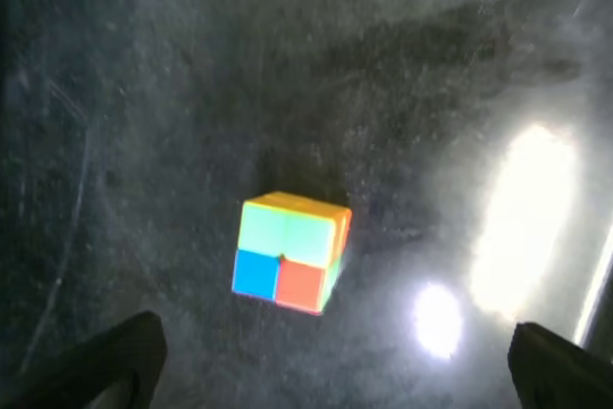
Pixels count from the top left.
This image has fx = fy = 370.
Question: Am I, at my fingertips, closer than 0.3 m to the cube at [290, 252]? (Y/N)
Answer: Y

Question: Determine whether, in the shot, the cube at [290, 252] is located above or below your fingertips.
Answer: above

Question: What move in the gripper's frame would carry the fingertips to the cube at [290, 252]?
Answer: left by 0.030 m, down by 0.043 m and forward by 0.093 m

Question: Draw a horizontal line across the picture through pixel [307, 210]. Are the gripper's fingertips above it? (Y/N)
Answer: N

